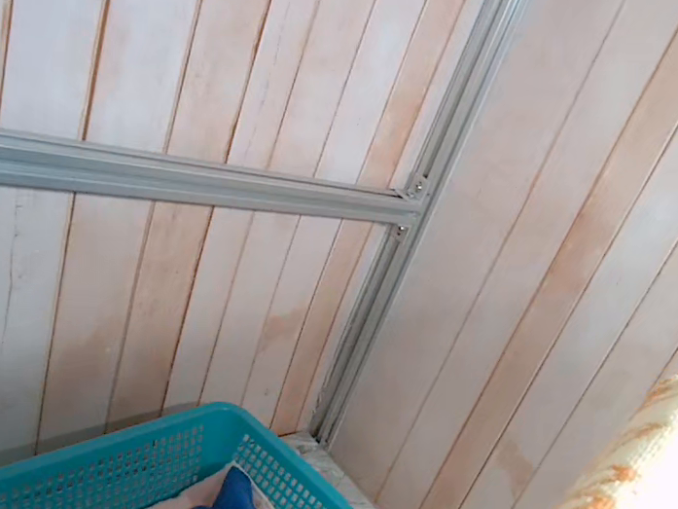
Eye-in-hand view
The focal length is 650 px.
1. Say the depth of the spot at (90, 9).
61.3cm from the camera.
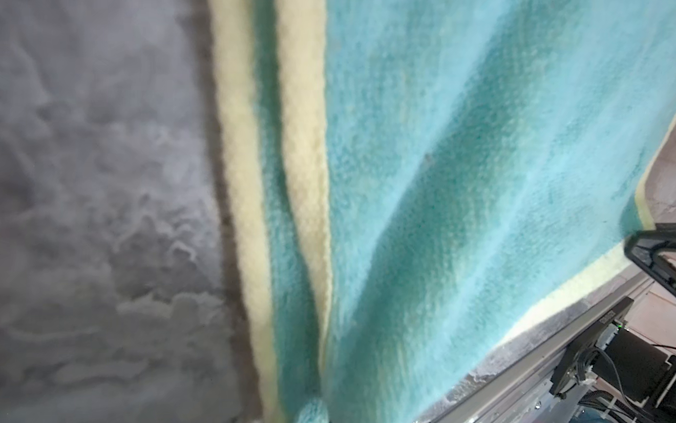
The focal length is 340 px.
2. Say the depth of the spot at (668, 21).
10.3cm from the camera.
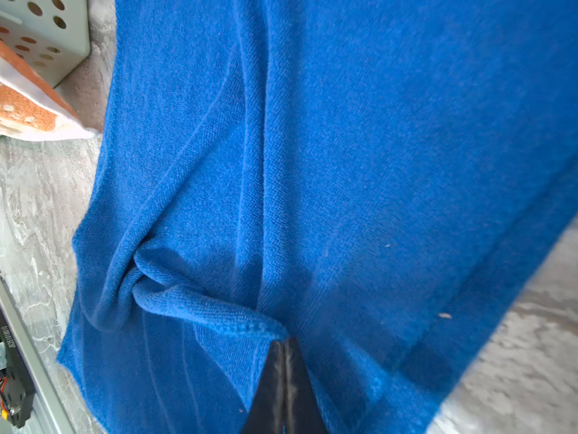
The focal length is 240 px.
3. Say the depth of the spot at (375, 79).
9.2cm from the camera.
